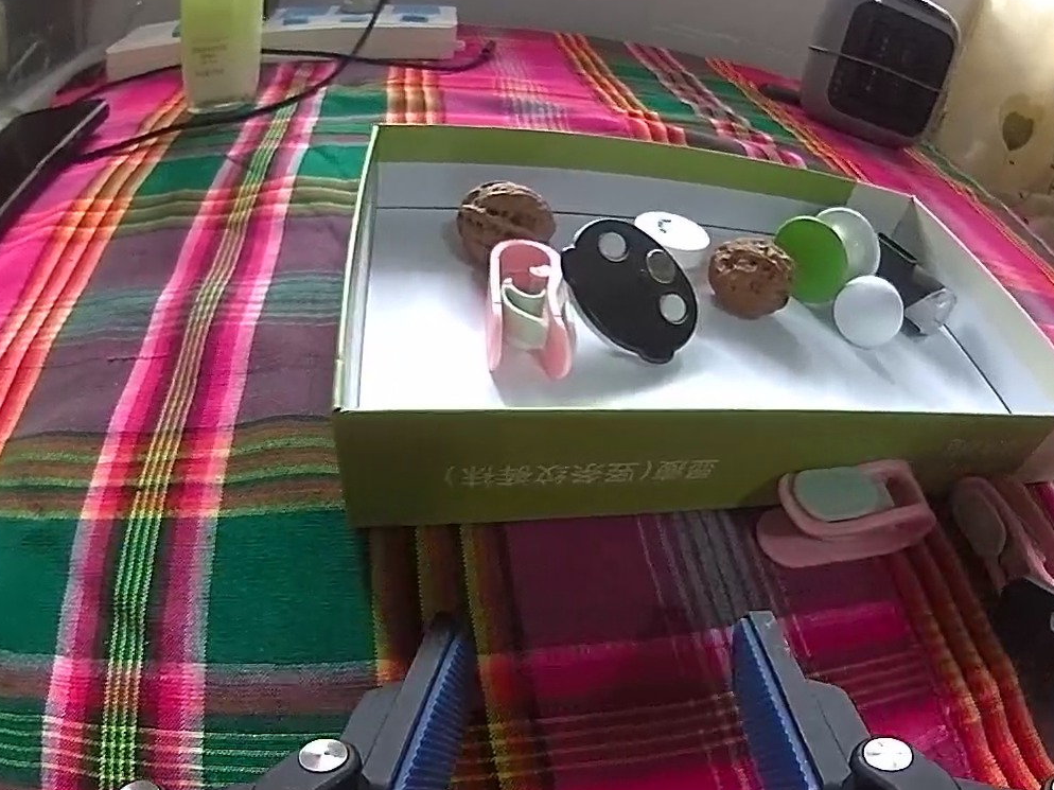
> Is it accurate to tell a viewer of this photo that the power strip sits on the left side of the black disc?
Yes.
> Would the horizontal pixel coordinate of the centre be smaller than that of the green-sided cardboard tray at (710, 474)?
Yes.
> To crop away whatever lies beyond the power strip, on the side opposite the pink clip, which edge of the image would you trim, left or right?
Left.
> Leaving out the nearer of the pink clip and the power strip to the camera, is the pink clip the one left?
No.
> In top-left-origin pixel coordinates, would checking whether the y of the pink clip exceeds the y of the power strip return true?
Yes.
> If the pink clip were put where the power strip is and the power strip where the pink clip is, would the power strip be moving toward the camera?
Yes.
